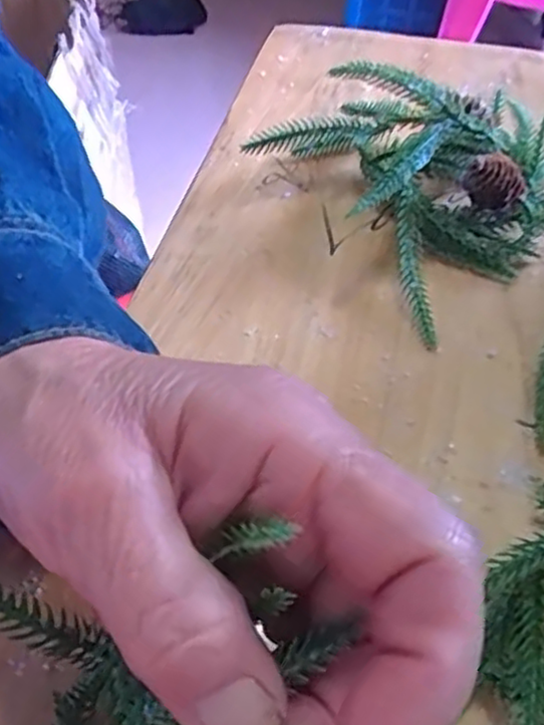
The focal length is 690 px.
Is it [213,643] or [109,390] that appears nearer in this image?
[213,643]

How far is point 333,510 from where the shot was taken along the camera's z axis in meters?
0.122

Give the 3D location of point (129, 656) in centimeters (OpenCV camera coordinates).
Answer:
(-2.5, 5.3, 11.7)

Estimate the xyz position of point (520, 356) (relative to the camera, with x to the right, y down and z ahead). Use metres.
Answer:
(0.100, -0.001, 0.296)

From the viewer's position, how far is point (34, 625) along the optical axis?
155mm

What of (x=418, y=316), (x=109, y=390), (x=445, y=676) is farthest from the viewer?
(x=418, y=316)

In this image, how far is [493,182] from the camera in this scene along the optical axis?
322mm

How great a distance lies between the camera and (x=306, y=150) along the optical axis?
1.265ft

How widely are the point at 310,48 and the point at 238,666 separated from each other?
1.472 ft

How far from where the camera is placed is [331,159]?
15.33 inches

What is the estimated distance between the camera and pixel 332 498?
0.122 meters

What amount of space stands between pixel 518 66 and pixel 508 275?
0.714ft

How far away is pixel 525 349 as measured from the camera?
0.299 m

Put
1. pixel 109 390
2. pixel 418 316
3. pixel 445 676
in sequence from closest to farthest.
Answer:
pixel 445 676 < pixel 109 390 < pixel 418 316

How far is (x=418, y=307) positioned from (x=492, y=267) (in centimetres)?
4.9

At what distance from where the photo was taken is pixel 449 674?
11.0 cm

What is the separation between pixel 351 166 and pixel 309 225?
53 millimetres

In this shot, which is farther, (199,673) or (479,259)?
(479,259)

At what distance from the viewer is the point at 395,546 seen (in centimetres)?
11.8

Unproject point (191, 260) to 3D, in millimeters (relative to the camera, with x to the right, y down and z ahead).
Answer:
(-39, -47, 328)

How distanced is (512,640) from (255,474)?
0.117 m

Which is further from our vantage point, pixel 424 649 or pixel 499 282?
pixel 499 282

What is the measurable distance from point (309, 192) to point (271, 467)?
0.269 m
